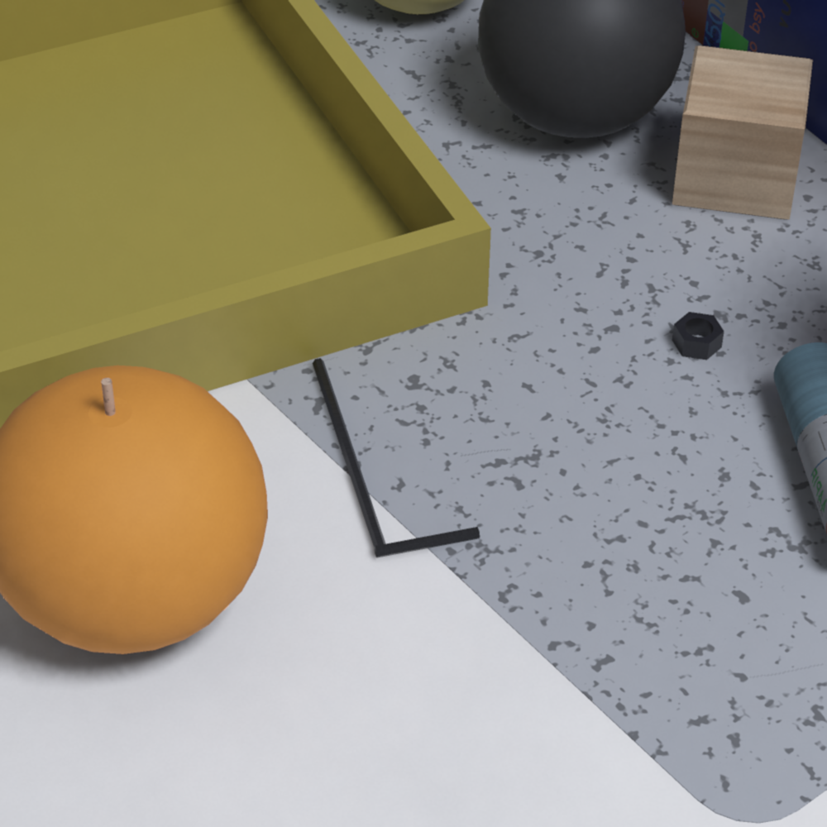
please estimate depth for the cube near x=742, y=132
approximately 0.659 metres
Relative to the camera, is the nut near x=697, y=327 farther off than point x=102, y=12? Return a boolean.
false
Point x=733, y=446 is how far from the camera?
approximately 0.607 metres
Report the depth value at the hex key near x=363, y=490.
approximately 0.589 metres
Range to point x=92, y=337?
approximately 0.593 metres
